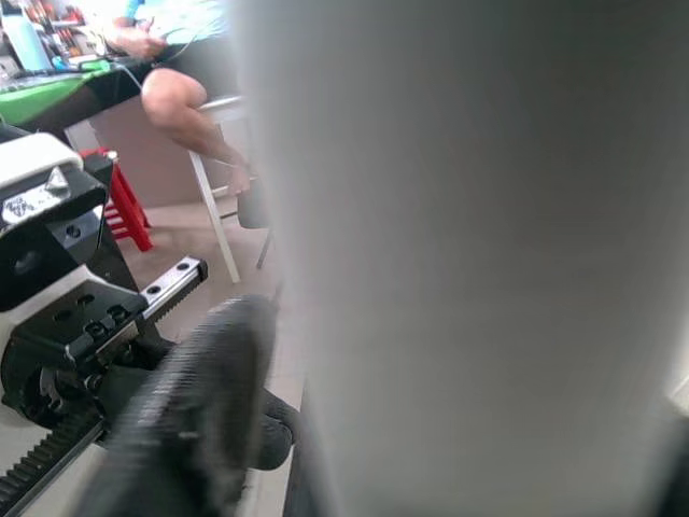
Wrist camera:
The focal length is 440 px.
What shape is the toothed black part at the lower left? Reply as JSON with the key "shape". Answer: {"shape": "long straight bar"}
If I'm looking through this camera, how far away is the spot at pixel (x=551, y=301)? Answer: approx. 4.8 centimeters
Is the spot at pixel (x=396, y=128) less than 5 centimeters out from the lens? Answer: yes
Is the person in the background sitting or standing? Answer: Sitting
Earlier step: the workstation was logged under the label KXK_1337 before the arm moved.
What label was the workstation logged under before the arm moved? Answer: The workstation was logged under the label KXK_1337.
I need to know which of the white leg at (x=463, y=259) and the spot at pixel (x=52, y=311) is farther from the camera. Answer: the spot at pixel (x=52, y=311)
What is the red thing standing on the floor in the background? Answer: A stool
